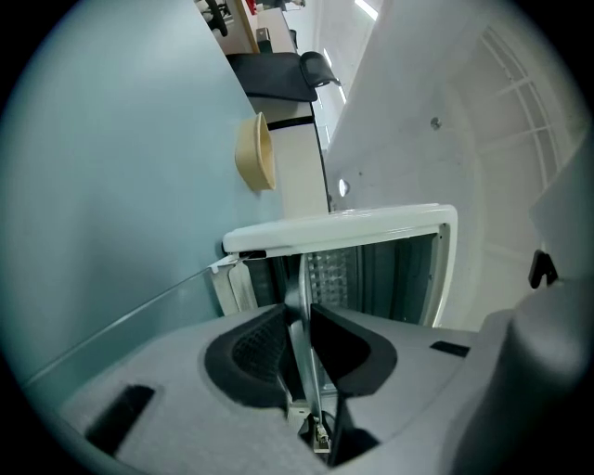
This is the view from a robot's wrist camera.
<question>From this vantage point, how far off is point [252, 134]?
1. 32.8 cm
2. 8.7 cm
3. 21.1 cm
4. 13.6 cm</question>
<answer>3</answer>
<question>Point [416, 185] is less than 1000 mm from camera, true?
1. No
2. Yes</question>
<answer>1</answer>
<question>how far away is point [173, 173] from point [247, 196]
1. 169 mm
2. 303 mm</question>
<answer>1</answer>
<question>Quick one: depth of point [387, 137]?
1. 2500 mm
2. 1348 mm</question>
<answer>1</answer>
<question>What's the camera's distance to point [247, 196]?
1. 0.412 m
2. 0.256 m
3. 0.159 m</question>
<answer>2</answer>
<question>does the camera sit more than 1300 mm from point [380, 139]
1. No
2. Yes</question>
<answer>2</answer>
